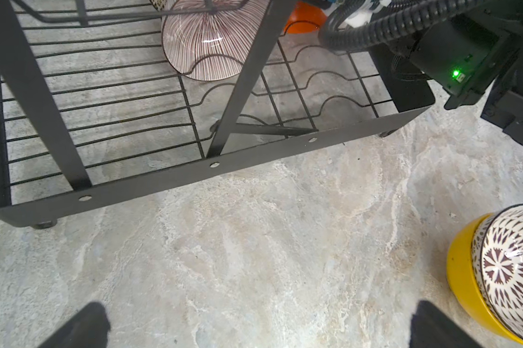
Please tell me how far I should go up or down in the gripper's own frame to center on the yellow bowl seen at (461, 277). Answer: The gripper's vertical error to the yellow bowl seen at (461, 277), expressed in its own frame, is 159 mm down.
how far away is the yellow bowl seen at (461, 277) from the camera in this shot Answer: The camera sees the yellow bowl at a depth of 300 mm.
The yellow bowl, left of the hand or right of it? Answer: The yellow bowl is positioned to the gripper's right.
